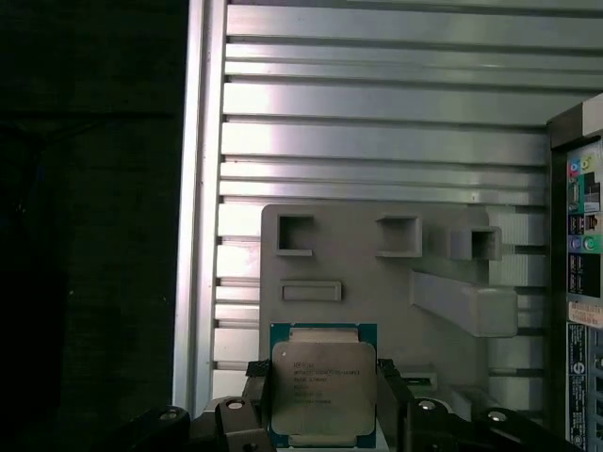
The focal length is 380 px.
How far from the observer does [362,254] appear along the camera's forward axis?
0.354 metres

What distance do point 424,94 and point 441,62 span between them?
0.121ft

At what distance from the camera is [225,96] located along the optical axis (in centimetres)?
36.6

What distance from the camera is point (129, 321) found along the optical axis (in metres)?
1.172

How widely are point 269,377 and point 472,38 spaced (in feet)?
1.249

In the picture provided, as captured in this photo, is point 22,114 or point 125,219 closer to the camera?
point 22,114

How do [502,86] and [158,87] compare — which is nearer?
[502,86]

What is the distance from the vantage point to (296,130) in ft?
1.198

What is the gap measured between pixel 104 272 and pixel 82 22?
2.702 feet

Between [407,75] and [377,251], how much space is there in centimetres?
17.7

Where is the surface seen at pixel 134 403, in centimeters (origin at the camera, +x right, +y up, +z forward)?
(-51.9, -54.6, 116.4)

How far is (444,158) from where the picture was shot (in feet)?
1.195

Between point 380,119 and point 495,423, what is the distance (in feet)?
1.013

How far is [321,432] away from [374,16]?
0.373 m

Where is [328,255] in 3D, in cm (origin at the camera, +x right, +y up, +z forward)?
(2.7, -2.4, 35.3)

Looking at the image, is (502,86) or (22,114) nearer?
(502,86)

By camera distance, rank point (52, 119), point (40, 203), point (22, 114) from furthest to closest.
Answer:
1. point (40, 203)
2. point (52, 119)
3. point (22, 114)

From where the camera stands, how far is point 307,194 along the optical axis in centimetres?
36.3

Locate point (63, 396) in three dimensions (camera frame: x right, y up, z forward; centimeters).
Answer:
(-74.3, -52.6, 116.3)

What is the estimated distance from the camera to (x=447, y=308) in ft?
0.885

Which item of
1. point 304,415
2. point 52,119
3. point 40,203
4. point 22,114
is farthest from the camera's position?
point 40,203

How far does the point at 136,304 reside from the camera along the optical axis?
1.174m

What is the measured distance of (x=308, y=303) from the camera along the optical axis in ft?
1.149
